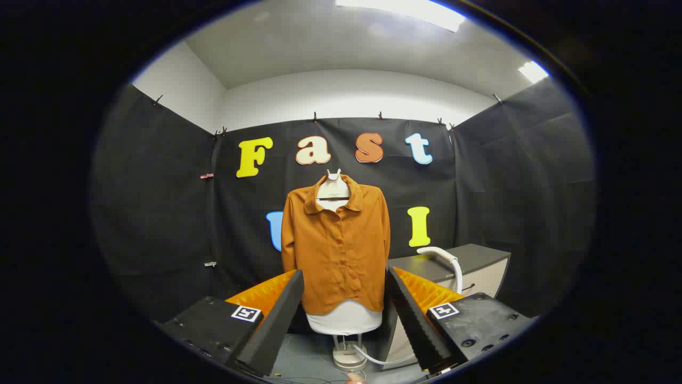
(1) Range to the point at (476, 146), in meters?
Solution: 1.034 m.
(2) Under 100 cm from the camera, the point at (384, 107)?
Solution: No.
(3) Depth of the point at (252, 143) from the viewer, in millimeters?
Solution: 1048 mm.
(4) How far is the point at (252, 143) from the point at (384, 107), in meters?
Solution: 1.201 m.
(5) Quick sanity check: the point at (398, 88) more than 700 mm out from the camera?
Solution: Yes.
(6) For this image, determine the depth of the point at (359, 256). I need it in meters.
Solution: 0.620 m.
